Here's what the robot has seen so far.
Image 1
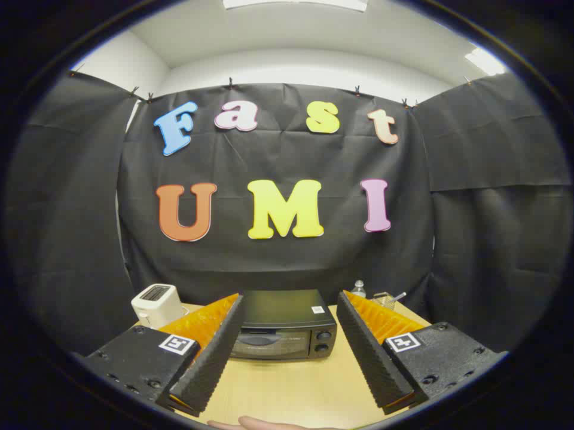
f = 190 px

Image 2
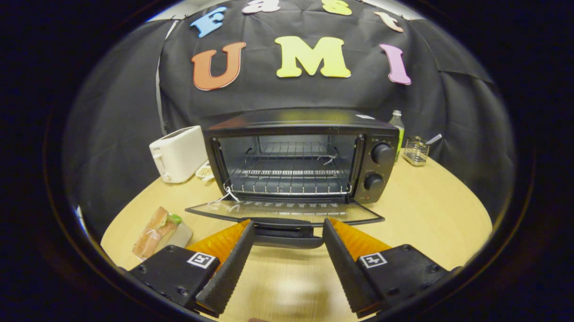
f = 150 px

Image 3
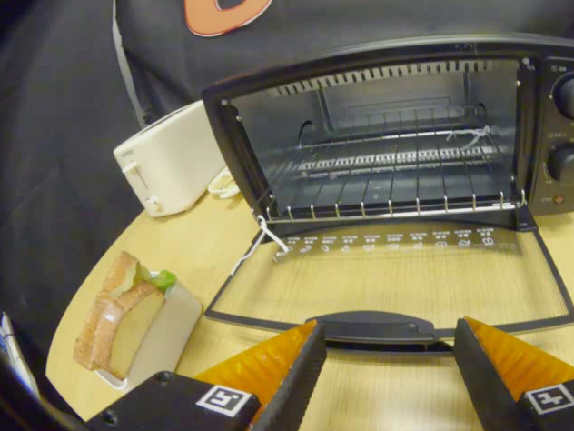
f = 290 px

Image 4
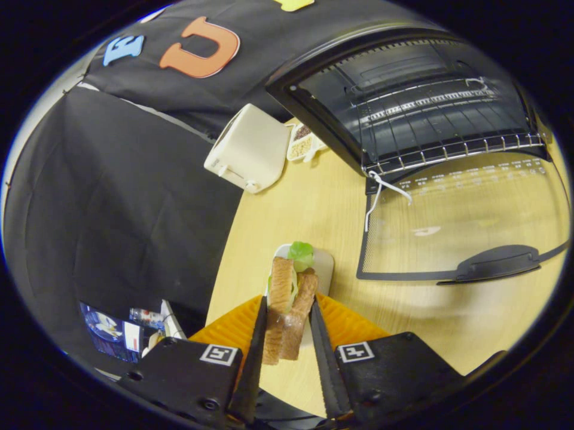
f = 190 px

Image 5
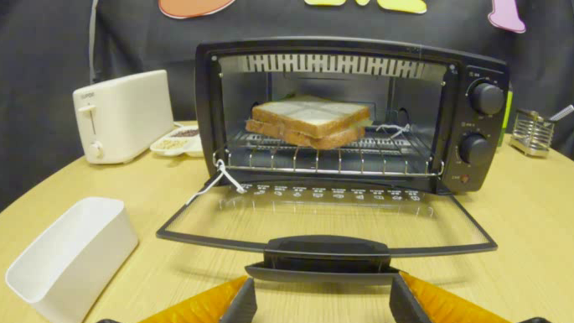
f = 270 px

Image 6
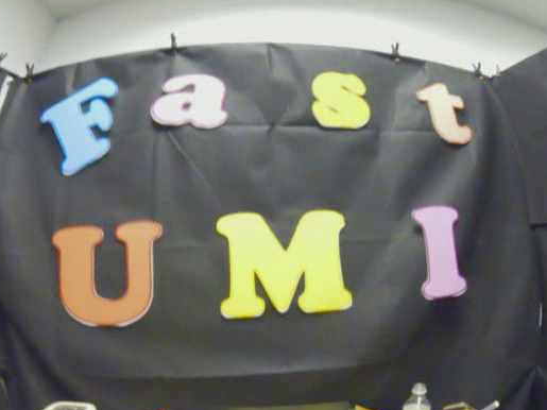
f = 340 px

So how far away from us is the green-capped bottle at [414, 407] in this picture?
53.1 centimetres
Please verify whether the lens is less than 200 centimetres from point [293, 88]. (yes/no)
yes
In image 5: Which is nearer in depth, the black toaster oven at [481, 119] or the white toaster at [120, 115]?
the black toaster oven
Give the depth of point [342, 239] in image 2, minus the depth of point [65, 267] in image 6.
-68.2 centimetres
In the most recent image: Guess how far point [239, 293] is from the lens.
82.7 centimetres
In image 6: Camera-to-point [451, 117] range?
106.0 centimetres
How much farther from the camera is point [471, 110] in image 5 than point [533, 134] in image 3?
7.3 centimetres
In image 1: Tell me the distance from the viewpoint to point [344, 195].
89.3 centimetres
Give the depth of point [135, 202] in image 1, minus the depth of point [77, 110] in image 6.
-17.7 centimetres
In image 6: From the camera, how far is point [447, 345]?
83.0 centimetres
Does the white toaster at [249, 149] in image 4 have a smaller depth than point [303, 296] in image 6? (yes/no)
yes
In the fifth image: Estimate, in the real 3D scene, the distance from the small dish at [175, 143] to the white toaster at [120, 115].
12.0 centimetres
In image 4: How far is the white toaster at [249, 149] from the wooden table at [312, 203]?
16.6 centimetres
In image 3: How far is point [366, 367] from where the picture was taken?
16.8 centimetres
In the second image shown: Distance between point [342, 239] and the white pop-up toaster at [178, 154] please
47.4 centimetres
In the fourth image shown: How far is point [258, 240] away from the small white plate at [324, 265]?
20.5 centimetres
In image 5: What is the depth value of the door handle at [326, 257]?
14.7 centimetres
